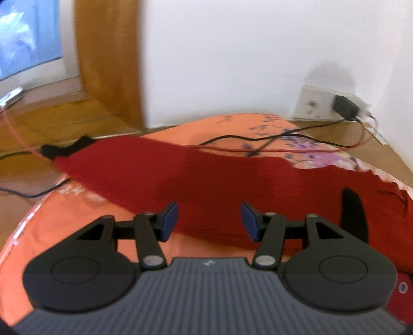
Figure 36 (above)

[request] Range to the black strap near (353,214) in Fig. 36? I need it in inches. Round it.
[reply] 8 in
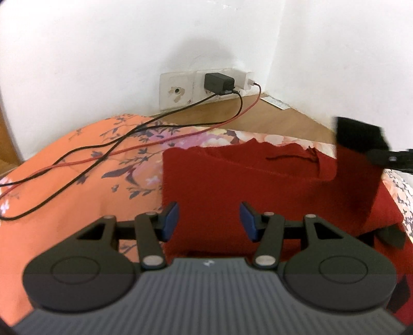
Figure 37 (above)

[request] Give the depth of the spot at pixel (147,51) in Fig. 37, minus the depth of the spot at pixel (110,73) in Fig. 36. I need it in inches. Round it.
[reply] 3 in
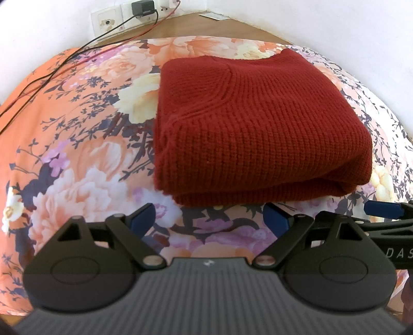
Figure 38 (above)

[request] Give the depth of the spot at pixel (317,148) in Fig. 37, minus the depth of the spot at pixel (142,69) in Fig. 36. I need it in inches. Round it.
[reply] 5 in
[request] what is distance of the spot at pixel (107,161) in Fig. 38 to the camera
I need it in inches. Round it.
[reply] 8 in
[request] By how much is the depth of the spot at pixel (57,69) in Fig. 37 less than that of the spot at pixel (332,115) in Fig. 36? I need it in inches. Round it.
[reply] 9 in
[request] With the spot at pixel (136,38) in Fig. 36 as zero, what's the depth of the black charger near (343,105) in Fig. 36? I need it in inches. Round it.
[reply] 7 in
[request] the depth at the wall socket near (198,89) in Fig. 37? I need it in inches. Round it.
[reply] 18 in
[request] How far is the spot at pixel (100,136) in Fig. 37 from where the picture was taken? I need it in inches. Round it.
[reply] 12 in
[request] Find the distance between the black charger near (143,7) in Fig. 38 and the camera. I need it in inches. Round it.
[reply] 14 in
